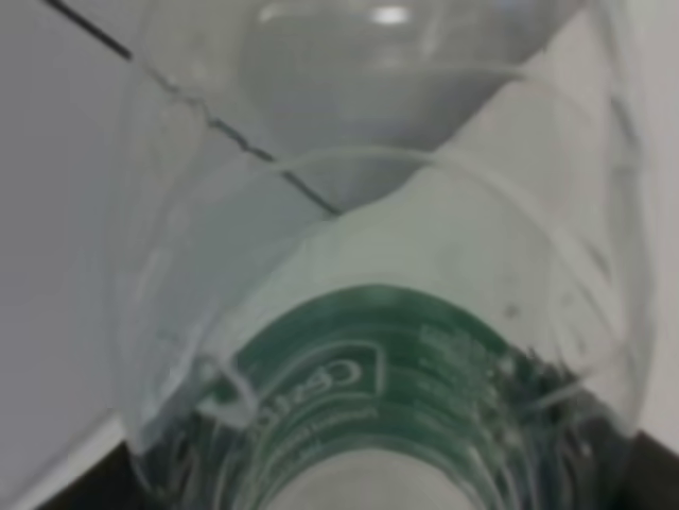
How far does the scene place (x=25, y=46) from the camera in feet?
0.951

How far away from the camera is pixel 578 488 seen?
0.322 ft

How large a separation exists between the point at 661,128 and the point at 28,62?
27.0 centimetres

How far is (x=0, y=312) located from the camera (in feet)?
1.113

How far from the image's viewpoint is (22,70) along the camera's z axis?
0.965 ft

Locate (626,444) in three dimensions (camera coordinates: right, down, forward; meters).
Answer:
(0.038, 0.025, 0.089)

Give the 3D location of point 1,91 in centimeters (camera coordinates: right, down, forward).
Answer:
(-15.7, -7.6, 29.6)

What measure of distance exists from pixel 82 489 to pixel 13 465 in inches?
13.98

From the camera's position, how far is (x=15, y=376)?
35.8 centimetres

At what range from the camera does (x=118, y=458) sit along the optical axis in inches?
3.46

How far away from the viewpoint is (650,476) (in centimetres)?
8.0

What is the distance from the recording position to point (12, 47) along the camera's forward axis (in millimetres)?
289

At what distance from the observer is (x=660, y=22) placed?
25.5cm

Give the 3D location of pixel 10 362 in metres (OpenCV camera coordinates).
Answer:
(-0.182, 0.056, 0.353)
